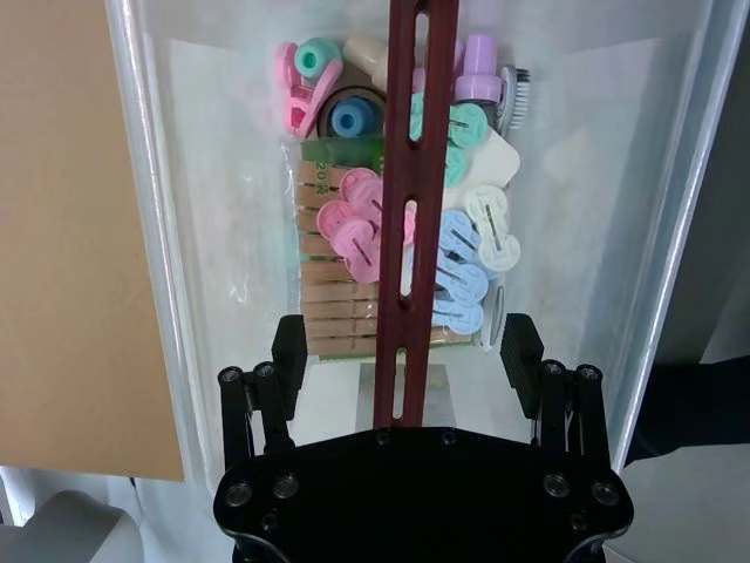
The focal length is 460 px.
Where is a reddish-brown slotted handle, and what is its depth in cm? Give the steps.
Pixel: (415, 164)
Edge pixels: (383, 211), (440, 214)
Span in pixels = √((440 − 383)² + (214 − 211)²) = 57 px
Physical span ≈ 1.9 cm
Distance from the camera = focal length × physical span ÷ span in pixels = 460 × 1.9 ÷ 57 = 15.3 cm
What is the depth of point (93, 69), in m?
0.33
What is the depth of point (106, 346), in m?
0.42
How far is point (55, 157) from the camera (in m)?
0.35
